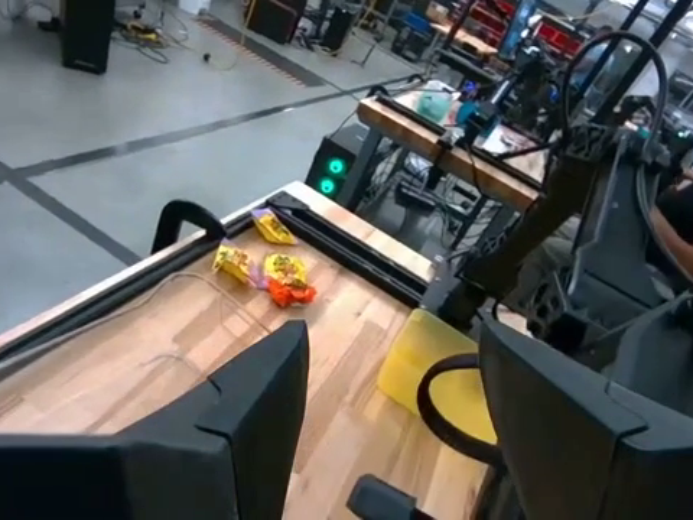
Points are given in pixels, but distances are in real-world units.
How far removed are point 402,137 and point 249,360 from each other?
5.853 feet

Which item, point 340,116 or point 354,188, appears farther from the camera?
point 340,116

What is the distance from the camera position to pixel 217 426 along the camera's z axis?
0.060m

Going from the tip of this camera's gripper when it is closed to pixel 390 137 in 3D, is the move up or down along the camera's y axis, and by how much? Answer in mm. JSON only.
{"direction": "up", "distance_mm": 489}

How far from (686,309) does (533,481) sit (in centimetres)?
19.5

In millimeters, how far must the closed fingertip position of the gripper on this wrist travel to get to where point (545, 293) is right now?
239

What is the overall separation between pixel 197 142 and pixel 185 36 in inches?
87.81

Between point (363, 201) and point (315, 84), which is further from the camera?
point (315, 84)

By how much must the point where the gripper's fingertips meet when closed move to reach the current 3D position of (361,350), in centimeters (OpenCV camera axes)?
(0.9, 10.7, 55.1)

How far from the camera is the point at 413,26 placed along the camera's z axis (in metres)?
5.292

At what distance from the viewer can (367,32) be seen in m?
5.682

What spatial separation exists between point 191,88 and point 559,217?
3625 millimetres

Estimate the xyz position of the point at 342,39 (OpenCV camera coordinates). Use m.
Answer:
(-0.042, -2.669, 5.677)

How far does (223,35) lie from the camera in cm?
512.5

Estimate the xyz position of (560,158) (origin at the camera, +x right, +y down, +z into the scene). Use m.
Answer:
(0.224, -0.106, 0.483)

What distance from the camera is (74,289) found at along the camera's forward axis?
1.675m

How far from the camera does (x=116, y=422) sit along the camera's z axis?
1.451 ft

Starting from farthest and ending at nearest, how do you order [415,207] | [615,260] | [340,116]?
1. [340,116]
2. [415,207]
3. [615,260]

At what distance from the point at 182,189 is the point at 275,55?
3.418 metres

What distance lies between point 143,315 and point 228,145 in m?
2.732

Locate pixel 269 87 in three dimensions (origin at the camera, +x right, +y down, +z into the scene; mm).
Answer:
(-725, -1623, 4423)

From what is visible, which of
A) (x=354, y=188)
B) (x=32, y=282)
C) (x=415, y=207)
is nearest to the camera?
(x=32, y=282)

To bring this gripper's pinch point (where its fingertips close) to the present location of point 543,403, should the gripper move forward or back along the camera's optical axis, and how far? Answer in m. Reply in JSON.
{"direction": "back", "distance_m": 0.034}

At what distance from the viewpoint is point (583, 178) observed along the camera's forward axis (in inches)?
18.53

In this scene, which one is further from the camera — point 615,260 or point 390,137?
point 390,137

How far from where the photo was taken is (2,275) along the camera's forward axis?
1.606 metres

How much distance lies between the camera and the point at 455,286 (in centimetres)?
82.2
